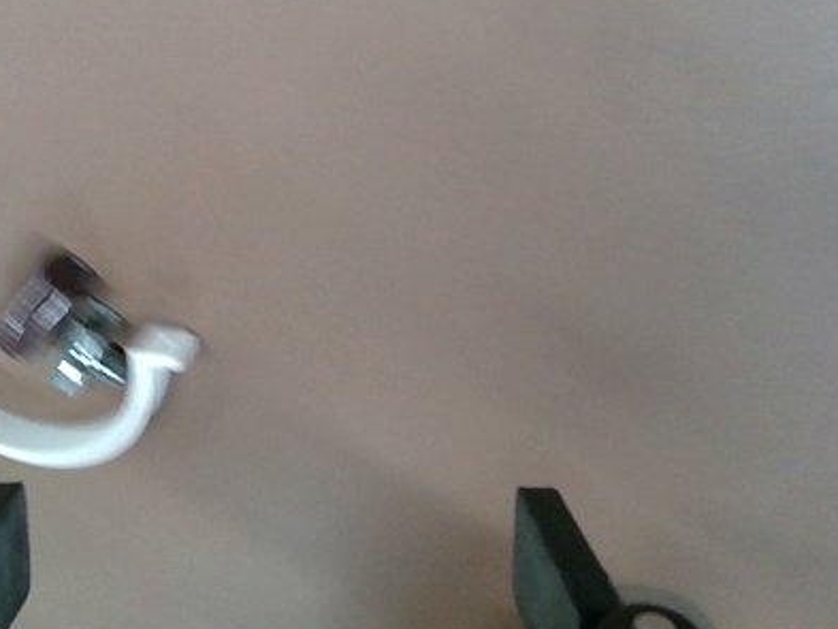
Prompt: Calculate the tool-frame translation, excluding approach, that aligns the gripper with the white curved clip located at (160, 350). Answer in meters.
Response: left by 0.075 meters, then down by 0.031 meters

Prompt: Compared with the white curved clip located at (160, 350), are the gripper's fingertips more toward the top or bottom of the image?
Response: bottom

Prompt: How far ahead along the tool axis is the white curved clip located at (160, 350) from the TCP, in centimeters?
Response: 27.1 centimeters

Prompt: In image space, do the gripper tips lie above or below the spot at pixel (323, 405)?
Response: below

